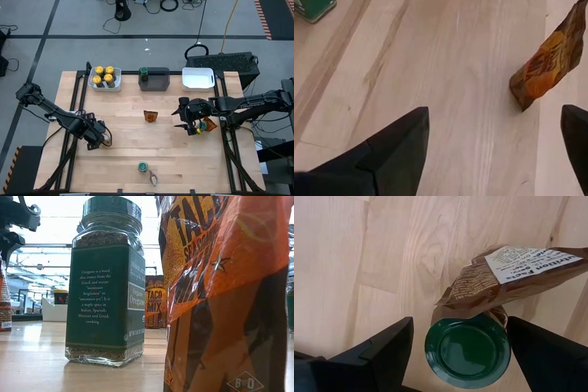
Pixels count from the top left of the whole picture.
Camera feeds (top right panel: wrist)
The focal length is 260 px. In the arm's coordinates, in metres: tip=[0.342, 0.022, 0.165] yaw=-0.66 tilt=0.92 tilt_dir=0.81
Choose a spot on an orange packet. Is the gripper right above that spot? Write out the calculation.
Orange packet: pixel (549, 63)
Spot straight below the gripper: (458, 183)
Error right in the image ~ 0.078 m
Error up in the image ~ 0.097 m
Image right, in the arm's axes = (cos(yaw), sin(yaw)) = (cos(-0.66), sin(-0.66)) = (0.790, -0.613)
Image up, in the arm's axes = (-sin(yaw), cos(yaw)) = (0.613, 0.790)
Move = error right * image right + error up * image up = 0.078 * (0.790, -0.613) + 0.097 * (0.613, 0.790) = (0.121, 0.029) m
Goal = tip + move = (0.342, 0.022) + (0.121, 0.029) = (0.463, 0.051) m
Length of the move = sqrt(0.121**2 + 0.029**2) = 0.124 m
Lined up (within 0.02 m)? 0.124 >= 0.02, so no
